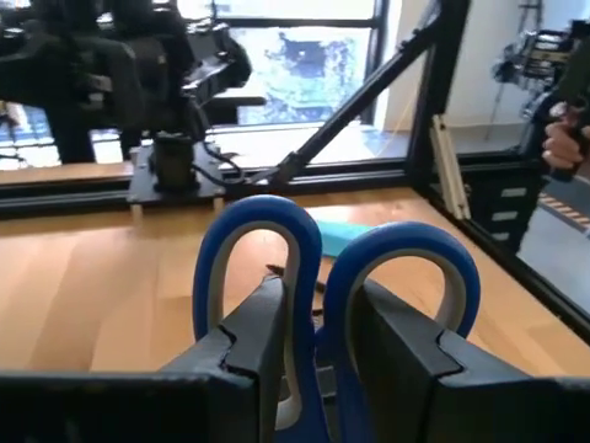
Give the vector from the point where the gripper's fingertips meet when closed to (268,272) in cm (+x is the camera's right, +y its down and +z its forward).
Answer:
(-3.5, 3.4, 31.6)

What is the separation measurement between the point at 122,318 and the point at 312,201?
300mm

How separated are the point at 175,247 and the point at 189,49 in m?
0.23

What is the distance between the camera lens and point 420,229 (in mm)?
93

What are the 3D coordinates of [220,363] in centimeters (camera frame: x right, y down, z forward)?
(-1.1, 2.2, 6.0)

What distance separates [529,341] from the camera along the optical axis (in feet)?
1.17

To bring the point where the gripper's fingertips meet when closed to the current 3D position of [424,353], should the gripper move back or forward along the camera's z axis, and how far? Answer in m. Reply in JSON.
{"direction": "back", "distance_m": 0.044}

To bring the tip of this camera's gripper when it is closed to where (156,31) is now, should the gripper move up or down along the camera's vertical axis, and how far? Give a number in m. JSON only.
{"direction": "up", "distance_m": 0.217}

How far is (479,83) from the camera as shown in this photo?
315.6 cm

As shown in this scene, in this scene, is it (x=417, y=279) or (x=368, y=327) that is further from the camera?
(x=417, y=279)

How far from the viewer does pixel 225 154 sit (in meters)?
0.62

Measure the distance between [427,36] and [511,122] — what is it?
3.34m

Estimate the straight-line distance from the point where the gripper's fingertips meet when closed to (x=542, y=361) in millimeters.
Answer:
318

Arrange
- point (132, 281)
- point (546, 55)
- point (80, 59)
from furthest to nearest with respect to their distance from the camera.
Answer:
1. point (546, 55)
2. point (132, 281)
3. point (80, 59)

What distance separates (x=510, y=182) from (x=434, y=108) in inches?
7.95

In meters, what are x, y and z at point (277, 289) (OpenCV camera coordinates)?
(-0.004, 0.016, 0.093)

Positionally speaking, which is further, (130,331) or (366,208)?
(366,208)

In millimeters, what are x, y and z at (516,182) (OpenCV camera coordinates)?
(359, -62, 654)

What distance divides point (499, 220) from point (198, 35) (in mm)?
551

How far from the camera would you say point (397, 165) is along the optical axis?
62.7cm

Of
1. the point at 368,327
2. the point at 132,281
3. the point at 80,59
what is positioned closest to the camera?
the point at 368,327

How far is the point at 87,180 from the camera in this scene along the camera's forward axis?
0.56 metres

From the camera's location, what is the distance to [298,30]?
2988mm

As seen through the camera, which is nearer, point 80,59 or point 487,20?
point 80,59

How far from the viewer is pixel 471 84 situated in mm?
3148

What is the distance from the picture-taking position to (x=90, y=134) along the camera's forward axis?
788 millimetres

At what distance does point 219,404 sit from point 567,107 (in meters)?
0.65
